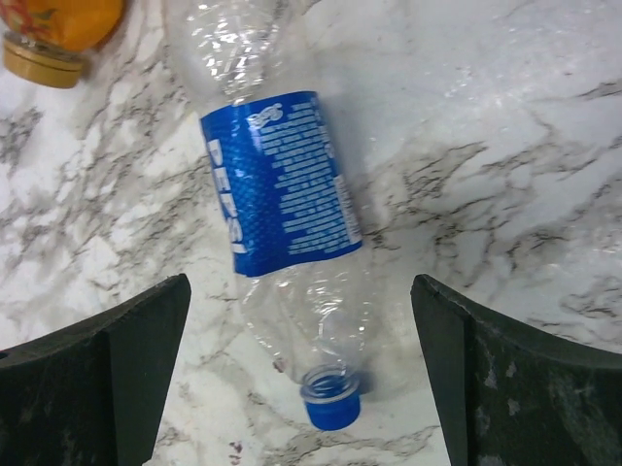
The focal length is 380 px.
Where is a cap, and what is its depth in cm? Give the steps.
Pixel: (328, 392)
Edges: (330, 366), (330, 430)
Span in the image = 430 − 366 = 64 px
Physical span ≈ 3.4 cm
Distance from the camera = focal length × physical span ÷ span in the image = 380 × 3.4 ÷ 64 = 20.2 cm
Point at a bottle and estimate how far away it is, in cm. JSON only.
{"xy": [240, 55], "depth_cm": 21.2}
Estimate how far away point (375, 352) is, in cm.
21.1
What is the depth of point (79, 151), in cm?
27.6
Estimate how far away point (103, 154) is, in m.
0.267
